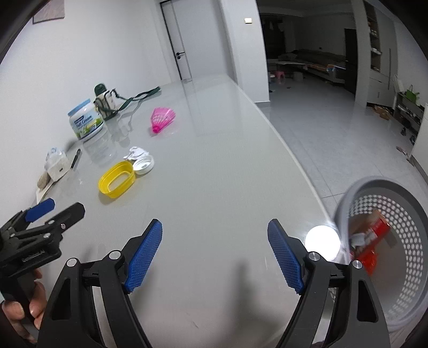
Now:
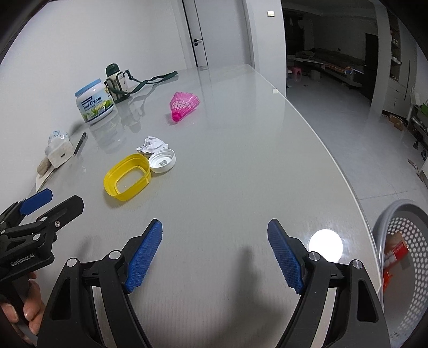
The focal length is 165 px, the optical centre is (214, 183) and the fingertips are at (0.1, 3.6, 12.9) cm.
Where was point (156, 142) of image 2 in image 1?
[139, 150]
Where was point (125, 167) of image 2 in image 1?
[115, 172]
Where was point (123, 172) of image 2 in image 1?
[114, 177]
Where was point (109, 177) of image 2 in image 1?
[102, 180]
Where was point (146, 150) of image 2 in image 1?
[131, 158]
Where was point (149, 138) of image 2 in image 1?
[133, 148]
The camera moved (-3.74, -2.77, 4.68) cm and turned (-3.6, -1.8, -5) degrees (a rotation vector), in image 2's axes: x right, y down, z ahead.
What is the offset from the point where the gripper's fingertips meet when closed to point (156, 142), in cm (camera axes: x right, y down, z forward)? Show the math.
Same point in image 1: (139, 150)
Lens distortion: small
With the camera's turn undone = (139, 150) rotated by (3.6, 1.8, 5) degrees = (148, 133)
Parallax in y = 133 − 142 = -9 px, too small to triangulate
Depth ≈ 23.8 cm
Right of the camera ≈ -9.0 cm
Down from the camera ≈ -6.3 cm
From the fingertips = (right, down, depth) − fingertips = (-9.0, -6.3, 23.8) − (0.1, 3.6, 12.9) = (-9.1, -9.9, 10.9) cm
If I closed now, would that point be between the fingertips? no
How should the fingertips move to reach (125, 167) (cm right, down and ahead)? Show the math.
Same point in image 1: (115, 172)
Lens distortion: too large to triangulate
Depth ≈ 22.8 cm
Right of the camera ≈ -13.9 cm
Down from the camera ≈ -2.4 cm
From the fingertips = (right, down, depth) − fingertips = (-13.9, -2.4, 22.8) − (0.1, 3.6, 12.9) = (-14.0, -6.0, 9.9) cm
If I closed now, would that point be between the fingertips? no
